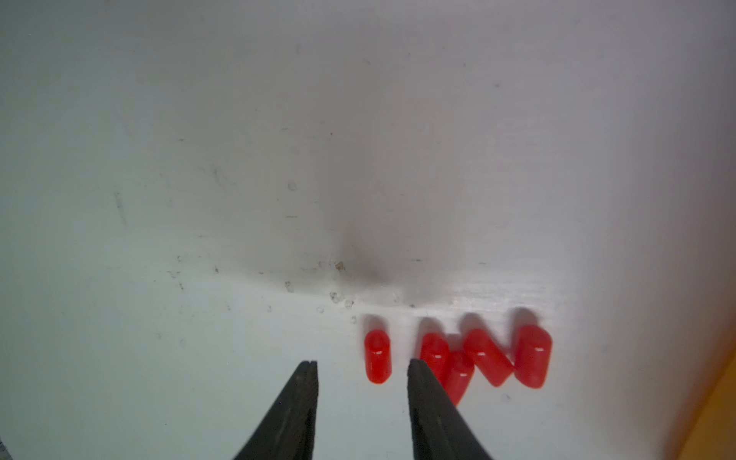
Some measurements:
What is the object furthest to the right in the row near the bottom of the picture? It is a small red cylinder with a rounded end.
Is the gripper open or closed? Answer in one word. Open
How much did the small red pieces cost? I can't tell what they cost from the photo.
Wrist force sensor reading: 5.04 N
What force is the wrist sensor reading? The wrist force sensor reads 5.04 N.
